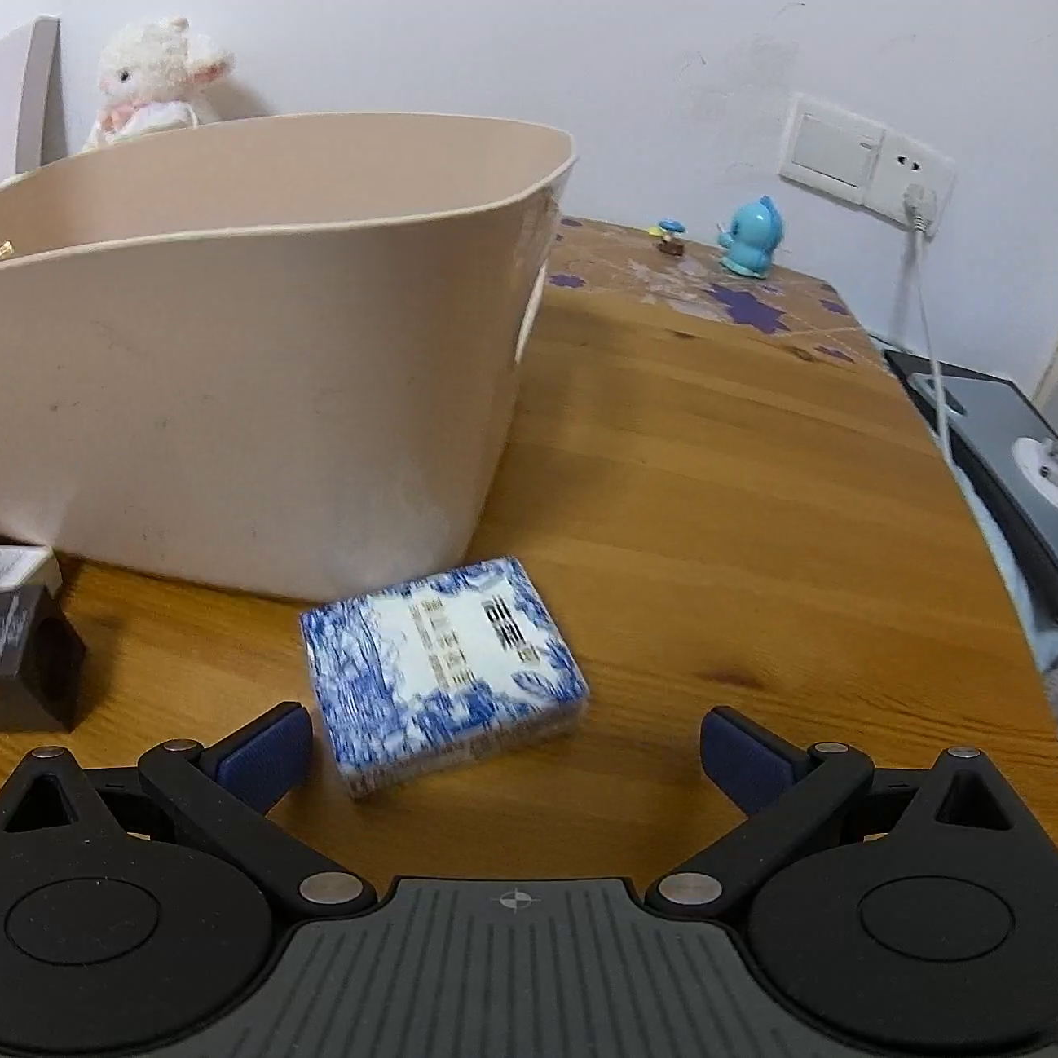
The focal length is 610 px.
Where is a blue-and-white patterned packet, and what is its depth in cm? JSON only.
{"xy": [429, 673], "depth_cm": 14.4}
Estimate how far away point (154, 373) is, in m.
0.106
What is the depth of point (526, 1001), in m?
0.042
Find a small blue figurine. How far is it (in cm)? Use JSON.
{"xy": [756, 228], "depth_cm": 40.5}
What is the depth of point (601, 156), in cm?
44.9
